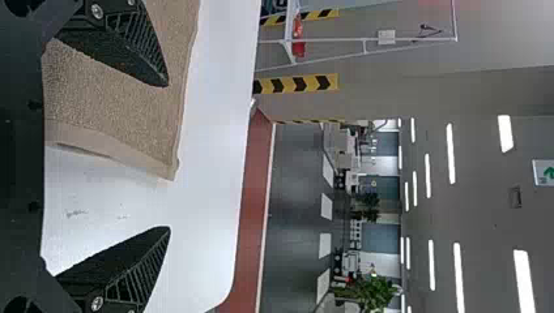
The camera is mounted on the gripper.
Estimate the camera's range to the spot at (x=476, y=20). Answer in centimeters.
around 199.8 centimeters
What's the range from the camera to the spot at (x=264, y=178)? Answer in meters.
around 3.075 meters
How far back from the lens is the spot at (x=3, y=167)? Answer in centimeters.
around 9.5 centimeters
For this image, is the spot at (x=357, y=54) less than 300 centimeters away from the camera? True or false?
true
